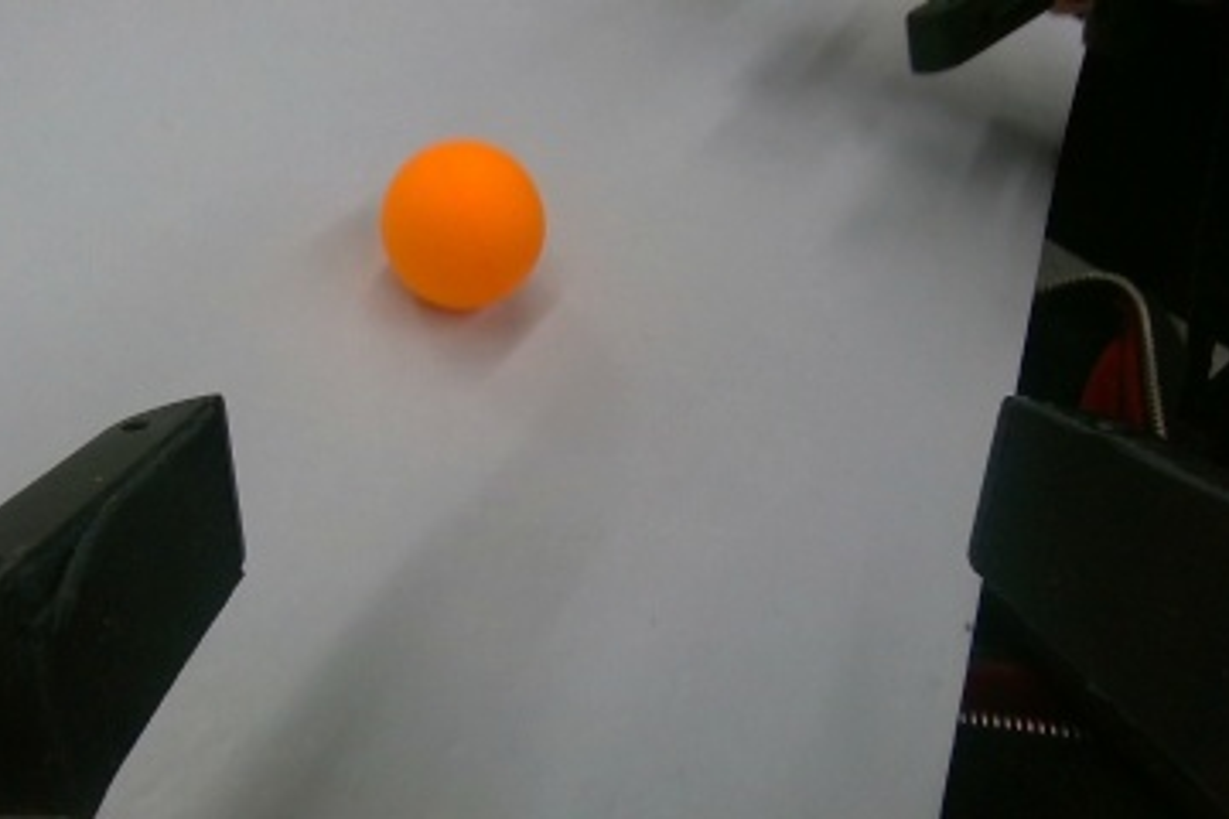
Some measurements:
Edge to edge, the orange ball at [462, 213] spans 3.8 centimetres.
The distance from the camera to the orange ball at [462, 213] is 16.7 centimetres.
